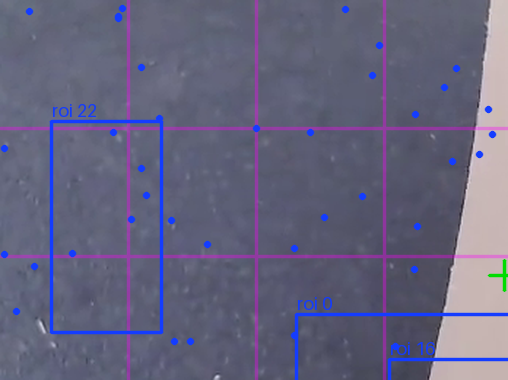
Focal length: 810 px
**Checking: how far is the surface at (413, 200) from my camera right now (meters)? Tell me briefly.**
0.305 m from the camera.

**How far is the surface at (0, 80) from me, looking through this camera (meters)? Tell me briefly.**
I'd estimate 0.299 m.

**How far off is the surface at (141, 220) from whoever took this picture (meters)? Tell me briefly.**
Depth: 0.285 m.

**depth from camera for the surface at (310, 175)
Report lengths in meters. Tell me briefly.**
Somewhere near 0.302 m.

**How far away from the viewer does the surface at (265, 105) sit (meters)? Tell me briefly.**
Looks like 0.310 m.

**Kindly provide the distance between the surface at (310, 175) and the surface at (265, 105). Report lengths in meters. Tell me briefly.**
About 0.033 m apart.

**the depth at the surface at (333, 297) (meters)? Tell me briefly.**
Somewhere near 0.285 m.

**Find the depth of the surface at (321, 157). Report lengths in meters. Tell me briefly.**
I'd estimate 0.306 m.

